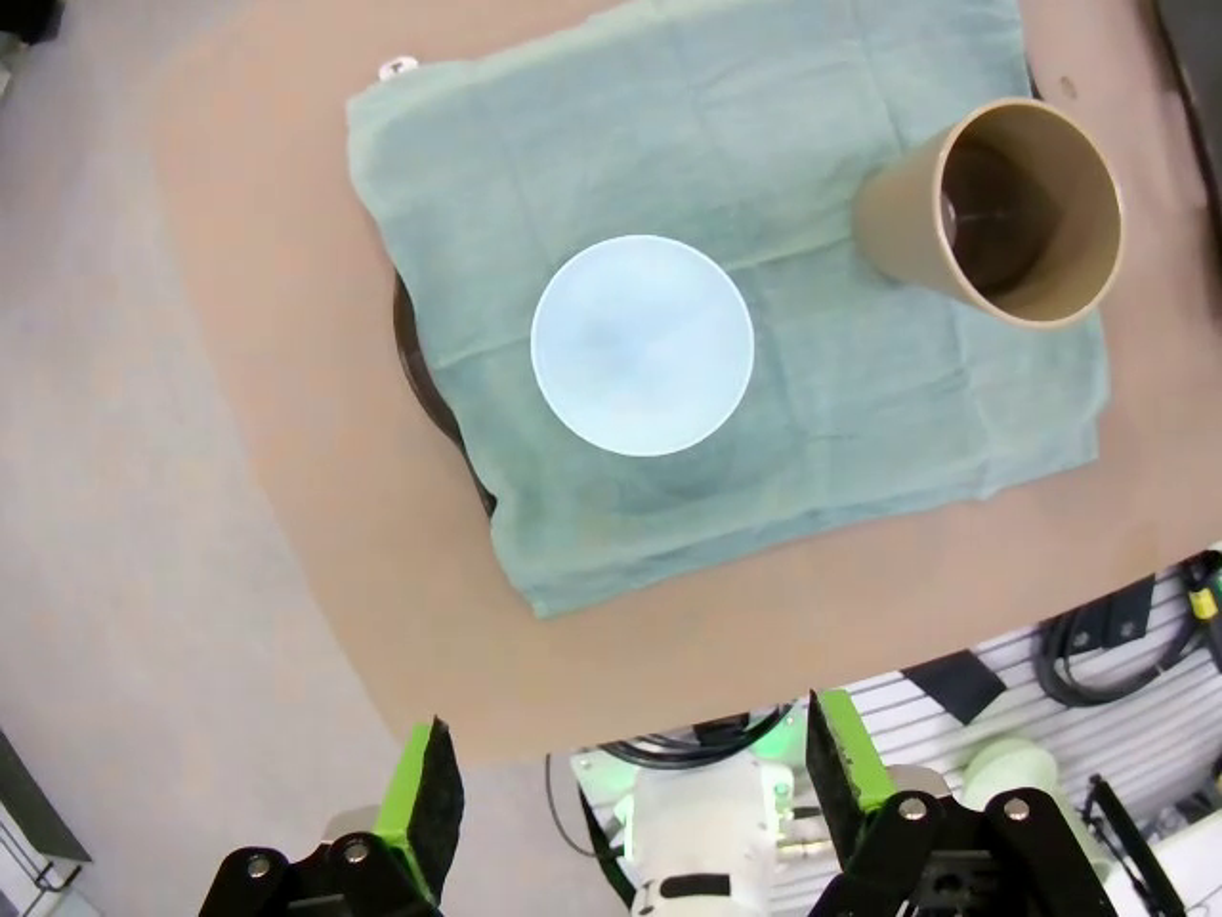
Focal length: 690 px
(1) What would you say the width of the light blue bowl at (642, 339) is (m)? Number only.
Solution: 0.117
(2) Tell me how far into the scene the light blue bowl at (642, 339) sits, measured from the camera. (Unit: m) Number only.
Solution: 0.365
